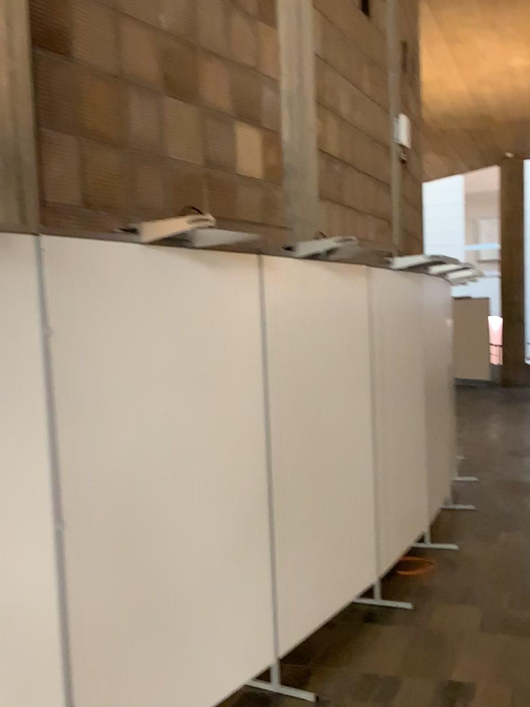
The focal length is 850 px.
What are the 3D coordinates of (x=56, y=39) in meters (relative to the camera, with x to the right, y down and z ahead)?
(-0.72, -1.09, 3.04)

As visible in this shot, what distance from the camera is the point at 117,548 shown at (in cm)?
289

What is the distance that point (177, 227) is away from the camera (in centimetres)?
311

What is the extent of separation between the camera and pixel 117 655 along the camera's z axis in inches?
113

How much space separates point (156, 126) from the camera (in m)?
3.51

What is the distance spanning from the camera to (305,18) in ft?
15.3

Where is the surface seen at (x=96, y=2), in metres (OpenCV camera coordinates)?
(-0.61, -1.29, 3.22)

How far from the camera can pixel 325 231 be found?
4.81 metres

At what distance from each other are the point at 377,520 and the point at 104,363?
2556 millimetres

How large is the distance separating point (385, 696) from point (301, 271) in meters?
1.95

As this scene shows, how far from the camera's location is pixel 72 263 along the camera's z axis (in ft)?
9.04

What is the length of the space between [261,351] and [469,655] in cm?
177

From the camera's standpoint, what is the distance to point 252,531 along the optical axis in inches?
143

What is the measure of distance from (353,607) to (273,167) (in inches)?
94.5

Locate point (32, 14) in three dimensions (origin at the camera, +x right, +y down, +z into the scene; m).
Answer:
(-0.78, -1.14, 2.96)

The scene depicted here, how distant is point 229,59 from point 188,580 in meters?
2.35

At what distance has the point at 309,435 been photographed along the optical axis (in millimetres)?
4117

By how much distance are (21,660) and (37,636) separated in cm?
8
